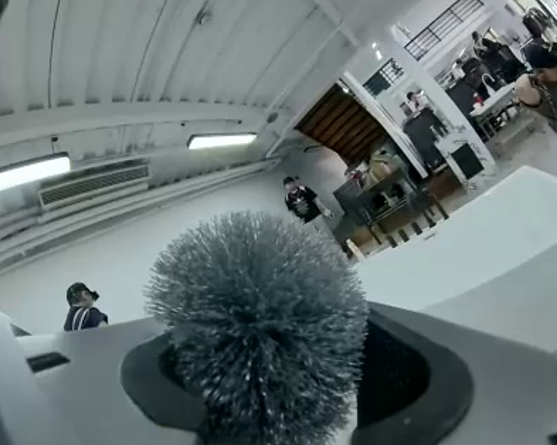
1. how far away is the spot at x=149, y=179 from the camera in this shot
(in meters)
2.58 m
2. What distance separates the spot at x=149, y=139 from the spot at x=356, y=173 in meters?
3.26 m
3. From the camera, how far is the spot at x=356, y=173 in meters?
3.65 m
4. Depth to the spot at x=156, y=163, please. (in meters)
2.49 m
